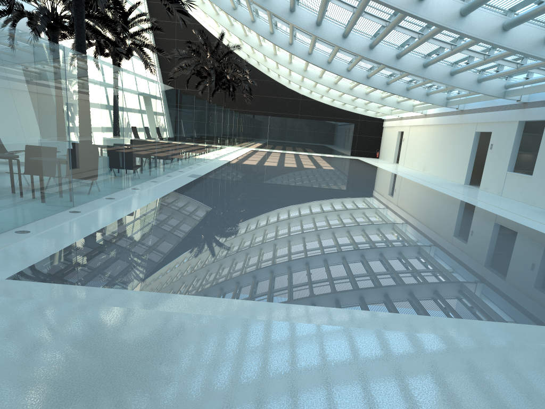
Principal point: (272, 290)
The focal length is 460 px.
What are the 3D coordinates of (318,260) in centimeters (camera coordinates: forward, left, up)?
(654, -64, 43)

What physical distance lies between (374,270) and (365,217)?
4.44 metres

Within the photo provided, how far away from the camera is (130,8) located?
20.0 m

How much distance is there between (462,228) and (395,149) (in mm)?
26631

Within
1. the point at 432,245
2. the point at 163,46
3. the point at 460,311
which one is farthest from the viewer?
the point at 163,46

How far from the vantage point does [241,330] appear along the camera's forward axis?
13.0 ft

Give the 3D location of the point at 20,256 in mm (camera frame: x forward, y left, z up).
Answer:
(5526, 3001, 404)

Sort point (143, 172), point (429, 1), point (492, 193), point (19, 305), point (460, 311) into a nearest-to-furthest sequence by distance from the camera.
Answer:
point (19, 305)
point (460, 311)
point (429, 1)
point (143, 172)
point (492, 193)

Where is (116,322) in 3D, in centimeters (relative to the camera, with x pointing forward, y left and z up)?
(391, 132, -27)

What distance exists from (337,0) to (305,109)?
27.8 m

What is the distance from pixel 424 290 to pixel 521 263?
276 centimetres

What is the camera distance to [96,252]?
19.8 feet

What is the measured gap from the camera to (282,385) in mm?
3161

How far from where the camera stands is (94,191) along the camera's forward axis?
9365 mm

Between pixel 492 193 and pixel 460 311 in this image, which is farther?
pixel 492 193

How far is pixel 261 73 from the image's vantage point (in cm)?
3843

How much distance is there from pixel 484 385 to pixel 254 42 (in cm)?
2743

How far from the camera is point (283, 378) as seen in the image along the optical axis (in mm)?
3250

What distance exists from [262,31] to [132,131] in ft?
41.2

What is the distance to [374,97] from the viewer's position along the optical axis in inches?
1067

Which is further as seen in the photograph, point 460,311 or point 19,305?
point 460,311

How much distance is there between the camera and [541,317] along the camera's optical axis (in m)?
5.04
